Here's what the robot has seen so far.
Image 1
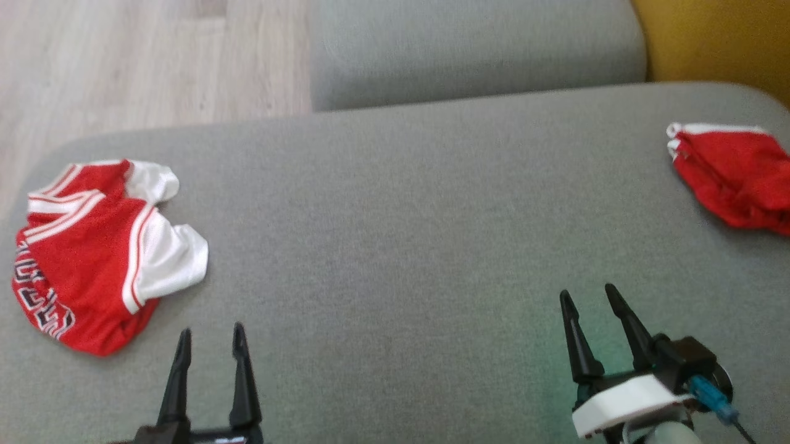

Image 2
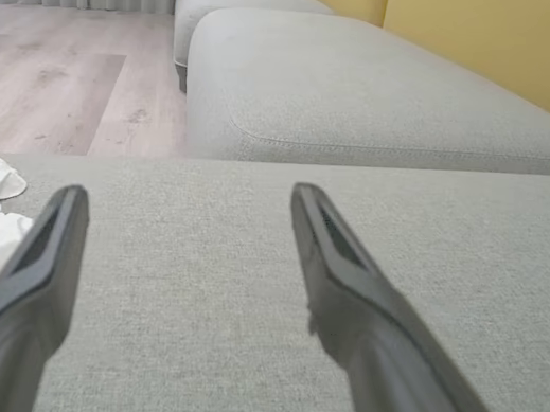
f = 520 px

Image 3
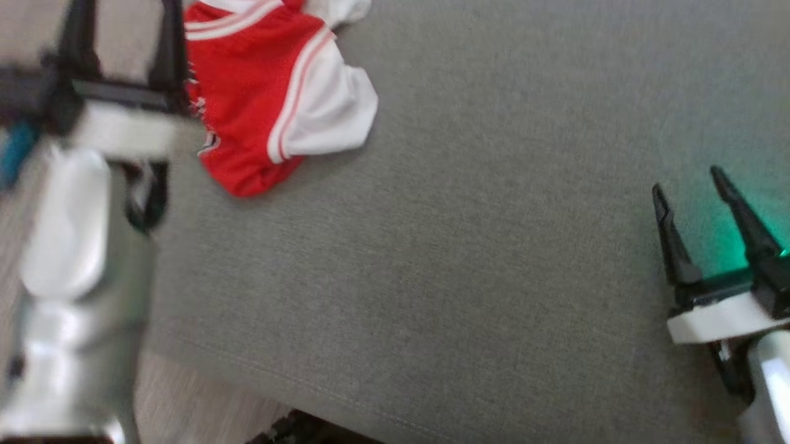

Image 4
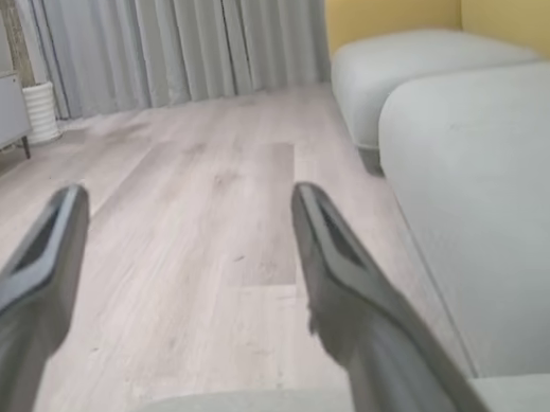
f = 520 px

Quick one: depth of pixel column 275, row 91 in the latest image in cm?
349.8
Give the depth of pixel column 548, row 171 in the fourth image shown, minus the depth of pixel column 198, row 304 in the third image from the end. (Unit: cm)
48.7
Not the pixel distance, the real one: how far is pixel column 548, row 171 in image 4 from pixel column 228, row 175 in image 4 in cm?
136.6
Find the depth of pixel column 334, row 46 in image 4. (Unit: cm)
275.7
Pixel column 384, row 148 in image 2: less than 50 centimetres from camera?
no
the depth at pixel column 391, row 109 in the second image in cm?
75.5
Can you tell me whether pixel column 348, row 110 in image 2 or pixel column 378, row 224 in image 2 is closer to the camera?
pixel column 378, row 224 in image 2
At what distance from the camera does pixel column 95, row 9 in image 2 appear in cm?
331.3
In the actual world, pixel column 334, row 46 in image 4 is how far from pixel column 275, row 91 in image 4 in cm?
80.7
